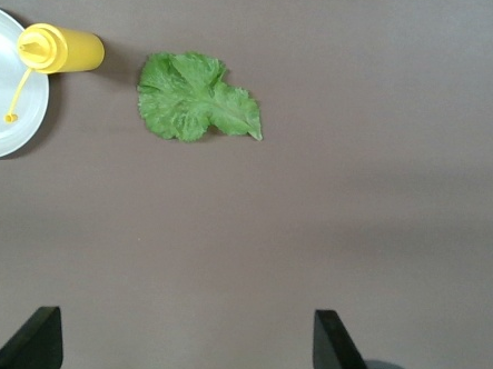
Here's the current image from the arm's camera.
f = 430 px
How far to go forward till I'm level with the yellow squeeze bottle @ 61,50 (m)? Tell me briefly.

Estimated 0.268 m.

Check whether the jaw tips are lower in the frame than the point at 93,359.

No.

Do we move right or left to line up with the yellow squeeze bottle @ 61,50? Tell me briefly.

Left, as far as I can tell.

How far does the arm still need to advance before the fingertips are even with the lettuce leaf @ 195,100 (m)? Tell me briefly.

0.394 m ahead.

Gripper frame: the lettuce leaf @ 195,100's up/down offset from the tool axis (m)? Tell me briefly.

0.094 m up in the tool frame.

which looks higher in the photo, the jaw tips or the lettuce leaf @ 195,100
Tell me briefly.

The lettuce leaf @ 195,100 is higher in the photo.

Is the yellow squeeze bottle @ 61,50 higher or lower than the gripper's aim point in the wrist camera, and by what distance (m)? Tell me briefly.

It's 0.138 m up.

